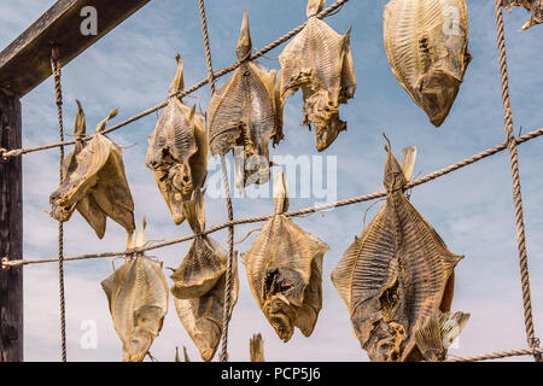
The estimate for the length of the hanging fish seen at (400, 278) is 1 ft.
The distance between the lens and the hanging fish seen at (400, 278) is 5 ft.
